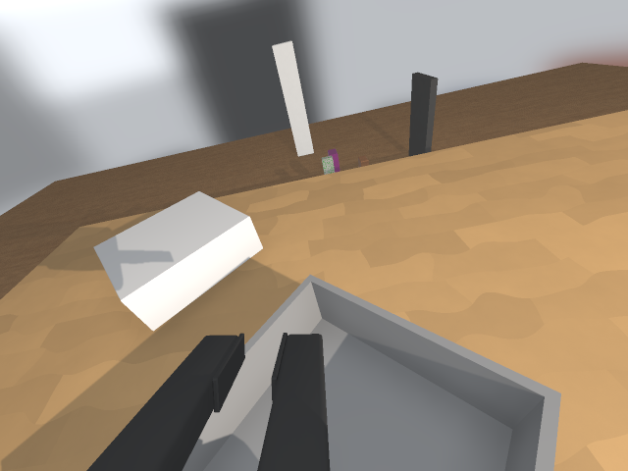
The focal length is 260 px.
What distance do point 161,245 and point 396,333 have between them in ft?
1.157

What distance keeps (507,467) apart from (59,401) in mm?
455

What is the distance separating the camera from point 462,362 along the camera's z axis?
19.4 cm

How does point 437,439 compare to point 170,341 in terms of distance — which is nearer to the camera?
point 437,439

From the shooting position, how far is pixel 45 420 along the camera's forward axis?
0.942 ft

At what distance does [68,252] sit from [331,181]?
2.003 ft

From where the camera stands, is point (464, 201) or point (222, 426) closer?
point (222, 426)

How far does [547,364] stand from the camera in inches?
9.36

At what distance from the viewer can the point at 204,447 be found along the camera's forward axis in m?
0.216

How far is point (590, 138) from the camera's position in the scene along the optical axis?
0.524 m

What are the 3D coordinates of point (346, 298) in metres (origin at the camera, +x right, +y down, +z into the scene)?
(0.032, 0.061, 0.248)

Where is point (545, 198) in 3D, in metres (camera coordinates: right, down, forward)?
(0.371, -0.059, 0.412)

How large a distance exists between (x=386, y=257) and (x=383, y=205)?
0.452ft

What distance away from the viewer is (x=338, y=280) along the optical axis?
363mm

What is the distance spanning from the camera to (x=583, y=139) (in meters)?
0.526

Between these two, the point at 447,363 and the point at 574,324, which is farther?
the point at 574,324

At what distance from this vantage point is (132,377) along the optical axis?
307 millimetres
